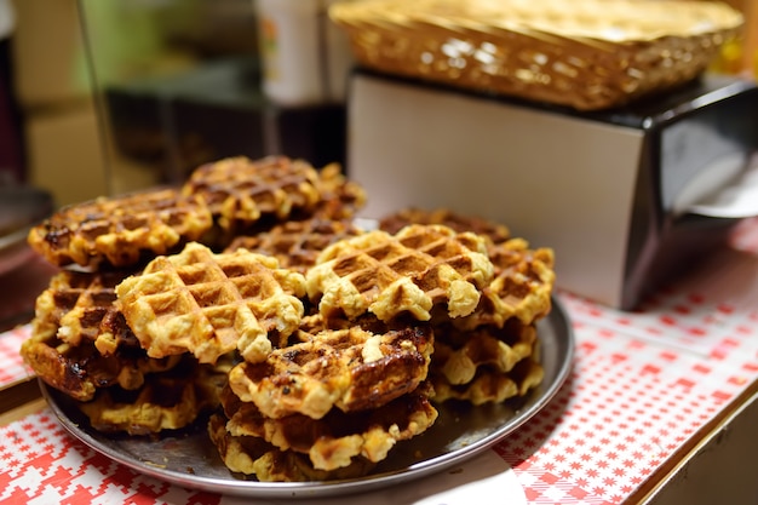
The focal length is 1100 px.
(1) Distance to the spot at pixel x=544, y=153 exceeds distance to the stainless steel platter at x=401, y=463 by how much? Reply in plain English.
Solution: Along the optical axis, the spot at pixel x=544, y=153 is offset behind the stainless steel platter at x=401, y=463 by 229 mm.
(2) How far away does the belgian waffle at x=336, y=429 sit from the point where this was shot? Reply in plain English.
Solution: From the look of it, the belgian waffle at x=336, y=429 is 599 mm from the camera.
(3) Please tell me the depth of the spot at pixel x=350, y=338 as seen from the camera. Reply in plain English.
Solution: Along the camera's viewing axis, the spot at pixel x=350, y=338 is 629 mm out.
(4) Which is nearest the camera out of the spot at pixel x=331, y=206 and the stack of waffles at x=283, y=316? Reply in plain English.
Solution: Depth-wise, of the spot at pixel x=331, y=206 and the stack of waffles at x=283, y=316, the nearer is the stack of waffles at x=283, y=316.
(5) What is the depth value of the spot at pixel x=621, y=342? Reply in plain English.
Solution: The photo places the spot at pixel x=621, y=342 at a depth of 796 mm.
